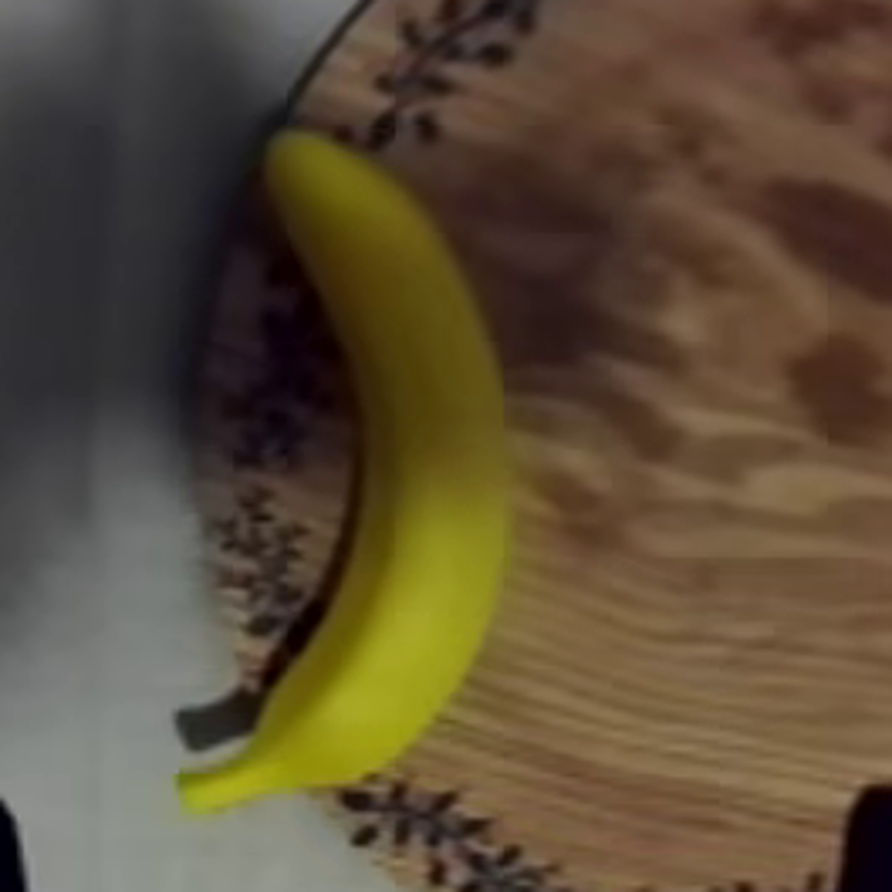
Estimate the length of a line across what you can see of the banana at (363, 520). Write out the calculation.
Real size ≈ 12.5 cm
Opposite edges: (327, 786), (408, 193)
Size in pixels = √((408 − 327)² + (786 − 193)²) = 599 px
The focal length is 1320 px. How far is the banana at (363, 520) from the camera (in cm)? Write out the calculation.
Depth = focal length × real size ÷ size in pixels = 1320 × 12.5 ÷ 599 = 27.5 cm
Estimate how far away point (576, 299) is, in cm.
29.8
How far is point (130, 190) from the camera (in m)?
0.266
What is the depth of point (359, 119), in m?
0.268
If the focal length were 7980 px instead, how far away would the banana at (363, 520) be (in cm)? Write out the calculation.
Depth = focal length × real size ÷ size in pixels = 7980 × 12.5 ÷ 599 = 166.5 cm
